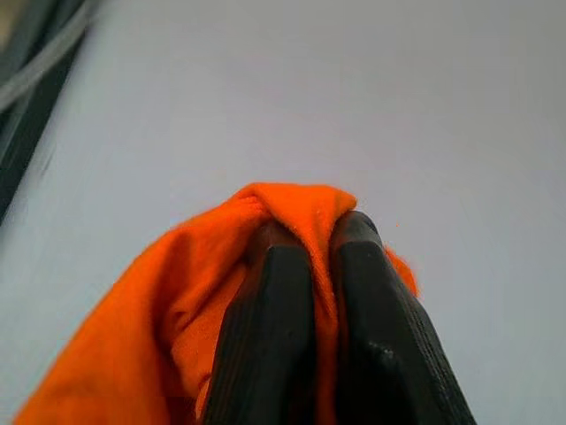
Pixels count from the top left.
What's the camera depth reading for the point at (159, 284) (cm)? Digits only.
8.3
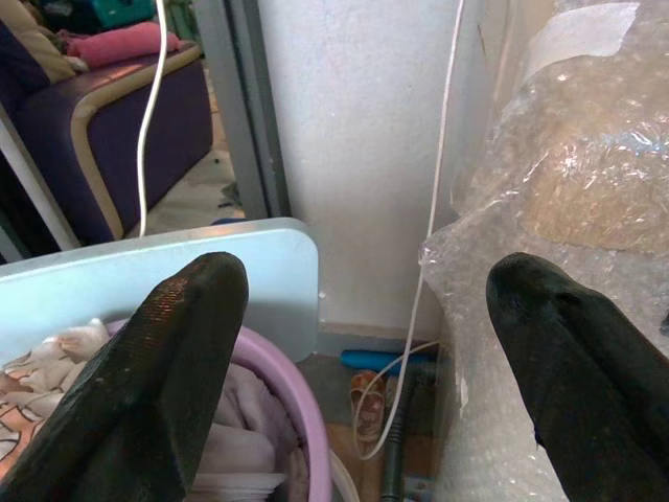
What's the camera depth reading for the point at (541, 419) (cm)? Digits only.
8.0
